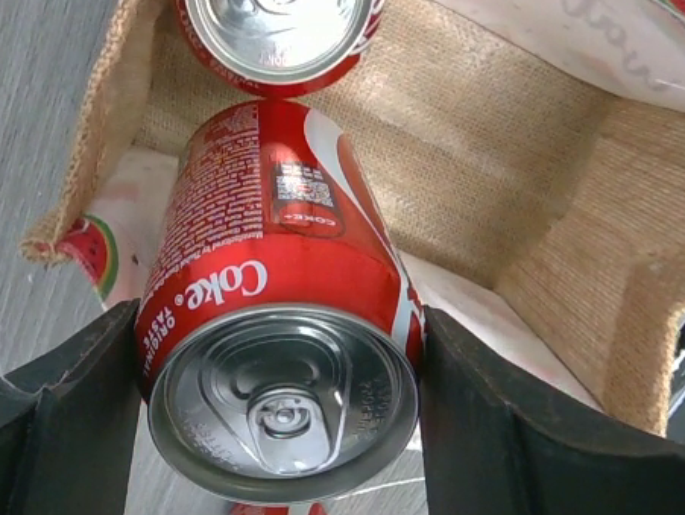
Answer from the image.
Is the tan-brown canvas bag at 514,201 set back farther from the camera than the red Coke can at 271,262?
yes
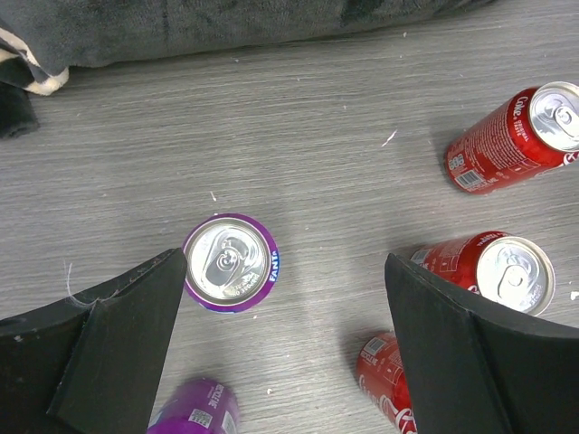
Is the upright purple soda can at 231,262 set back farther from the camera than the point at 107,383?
yes
